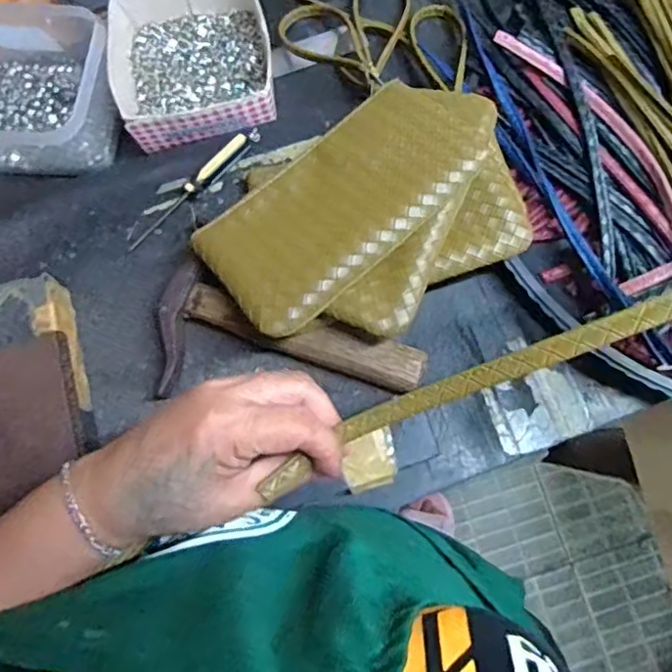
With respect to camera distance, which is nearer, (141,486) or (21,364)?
(141,486)

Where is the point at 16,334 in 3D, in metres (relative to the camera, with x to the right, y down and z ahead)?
(-0.229, -0.007, 0.442)

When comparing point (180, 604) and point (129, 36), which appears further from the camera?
point (129, 36)

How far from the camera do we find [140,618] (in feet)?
0.82

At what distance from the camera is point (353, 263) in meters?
0.39

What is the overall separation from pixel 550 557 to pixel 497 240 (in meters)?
0.93

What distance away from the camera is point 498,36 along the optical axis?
46.3 cm

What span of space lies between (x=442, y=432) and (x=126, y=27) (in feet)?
1.46

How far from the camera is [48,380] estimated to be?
41.4 centimetres

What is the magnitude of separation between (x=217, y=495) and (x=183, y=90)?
0.39m

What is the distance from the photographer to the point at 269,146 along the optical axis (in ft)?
1.61

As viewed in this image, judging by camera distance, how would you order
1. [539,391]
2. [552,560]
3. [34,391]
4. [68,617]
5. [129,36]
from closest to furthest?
1. [68,617]
2. [34,391]
3. [539,391]
4. [129,36]
5. [552,560]

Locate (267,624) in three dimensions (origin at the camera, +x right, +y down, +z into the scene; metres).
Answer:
(-0.026, 0.106, 0.253)

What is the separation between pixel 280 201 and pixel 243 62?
0.19 meters

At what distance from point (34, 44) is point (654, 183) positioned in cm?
56.7

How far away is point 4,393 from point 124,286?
0.370 ft

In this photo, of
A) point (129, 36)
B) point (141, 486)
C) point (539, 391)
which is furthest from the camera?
point (129, 36)

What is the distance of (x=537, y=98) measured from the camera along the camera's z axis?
1.566 feet

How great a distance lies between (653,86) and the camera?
446 millimetres

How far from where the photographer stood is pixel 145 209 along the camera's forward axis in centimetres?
48.8

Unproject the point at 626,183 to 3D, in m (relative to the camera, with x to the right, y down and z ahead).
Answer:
(0.232, -0.125, 0.449)

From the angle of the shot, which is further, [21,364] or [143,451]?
[21,364]

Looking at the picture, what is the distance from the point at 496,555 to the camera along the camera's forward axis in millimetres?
1189
